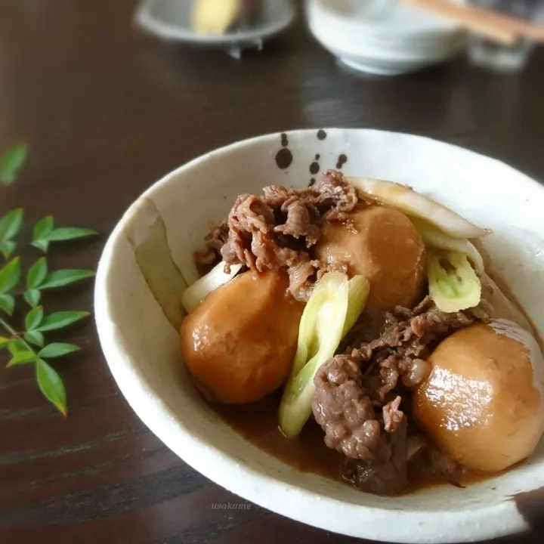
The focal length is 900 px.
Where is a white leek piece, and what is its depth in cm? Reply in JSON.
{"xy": [416, 207], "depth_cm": 31.5}
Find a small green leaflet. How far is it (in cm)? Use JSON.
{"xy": [50, 279], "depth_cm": 35.8}
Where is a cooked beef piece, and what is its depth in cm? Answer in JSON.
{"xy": [281, 230], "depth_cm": 30.6}
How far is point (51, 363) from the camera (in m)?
0.331
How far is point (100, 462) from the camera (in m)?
0.301
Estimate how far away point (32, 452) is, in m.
0.303
